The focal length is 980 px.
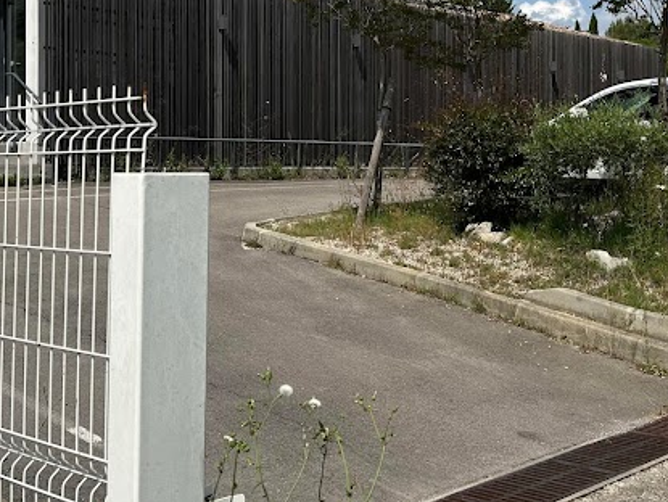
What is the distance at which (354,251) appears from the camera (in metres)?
10.1

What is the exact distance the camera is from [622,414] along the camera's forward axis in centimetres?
653

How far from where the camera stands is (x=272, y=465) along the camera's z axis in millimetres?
5310

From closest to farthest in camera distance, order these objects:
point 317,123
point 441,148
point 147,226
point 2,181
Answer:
1. point 147,226
2. point 2,181
3. point 441,148
4. point 317,123

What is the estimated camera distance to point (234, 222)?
1207 cm

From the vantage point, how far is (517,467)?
5.52 meters

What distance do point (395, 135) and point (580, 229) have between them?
36.4 feet

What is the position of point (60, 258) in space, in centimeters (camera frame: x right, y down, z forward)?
(-79, 2, 289)

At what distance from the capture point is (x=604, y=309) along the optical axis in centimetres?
794

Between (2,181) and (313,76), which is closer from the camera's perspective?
(2,181)

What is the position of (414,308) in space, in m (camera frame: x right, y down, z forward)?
(0.71, 0.50, 8.72)

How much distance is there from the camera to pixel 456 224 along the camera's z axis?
10816 millimetres

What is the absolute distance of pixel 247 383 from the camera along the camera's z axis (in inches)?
258

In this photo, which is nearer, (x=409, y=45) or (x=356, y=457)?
(x=356, y=457)

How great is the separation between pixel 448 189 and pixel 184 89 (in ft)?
26.0

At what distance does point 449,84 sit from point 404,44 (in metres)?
1.62

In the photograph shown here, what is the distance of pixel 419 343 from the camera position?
25.4 feet

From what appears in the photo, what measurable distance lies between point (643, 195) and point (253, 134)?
10.1m

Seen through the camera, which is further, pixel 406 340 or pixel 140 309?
pixel 406 340

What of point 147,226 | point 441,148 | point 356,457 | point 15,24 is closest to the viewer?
point 147,226

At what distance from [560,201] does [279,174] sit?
9.04 meters

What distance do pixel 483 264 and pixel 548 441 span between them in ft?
12.0

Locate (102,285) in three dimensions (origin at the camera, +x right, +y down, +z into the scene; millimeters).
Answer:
(-649, 93, 2821)
